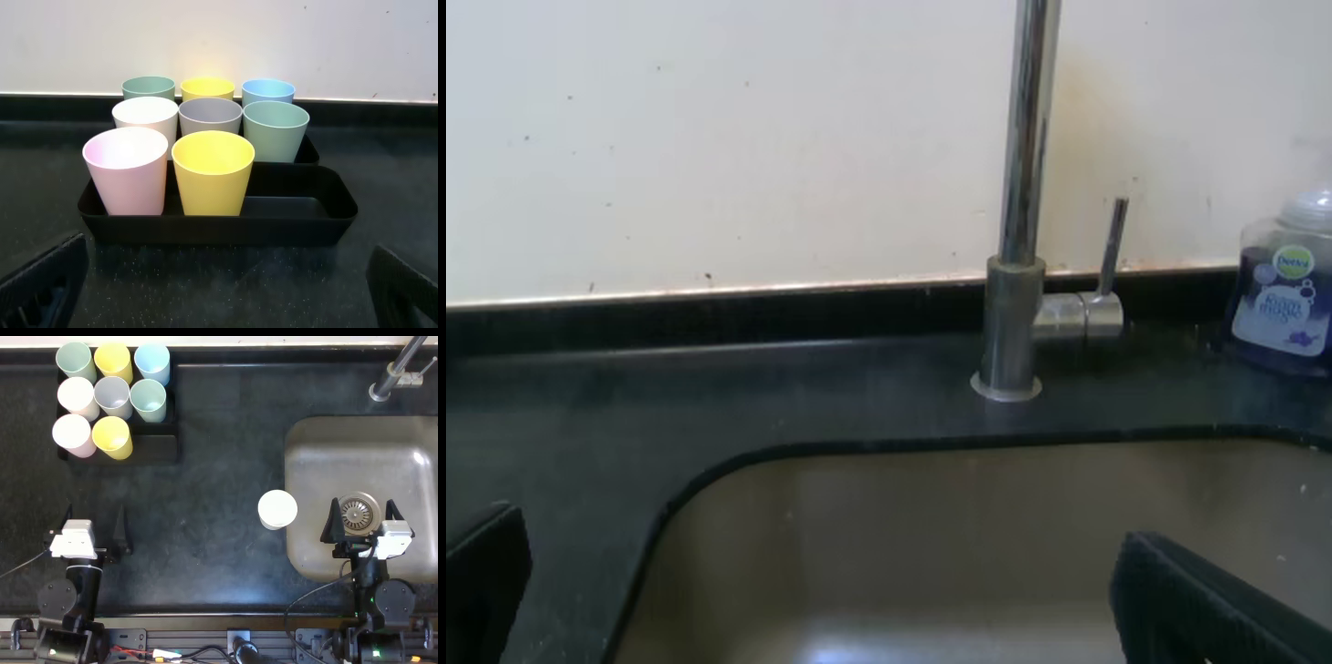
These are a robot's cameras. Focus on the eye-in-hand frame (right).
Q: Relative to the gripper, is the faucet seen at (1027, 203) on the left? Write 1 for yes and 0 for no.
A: 0
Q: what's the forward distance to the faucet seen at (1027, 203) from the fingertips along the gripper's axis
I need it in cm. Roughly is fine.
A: 29 cm
